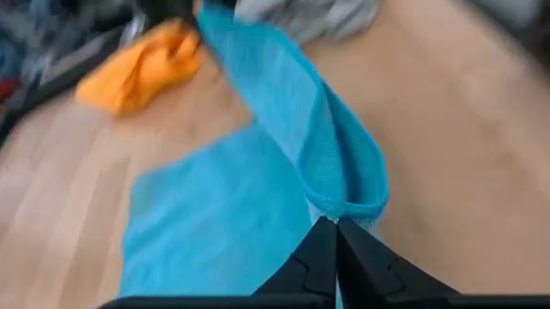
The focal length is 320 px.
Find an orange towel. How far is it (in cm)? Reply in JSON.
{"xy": [158, 63], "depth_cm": 39.9}
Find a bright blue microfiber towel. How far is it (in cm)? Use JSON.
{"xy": [229, 205], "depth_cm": 25.3}
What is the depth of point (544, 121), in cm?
18.6
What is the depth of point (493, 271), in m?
0.155
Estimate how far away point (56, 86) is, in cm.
59.1
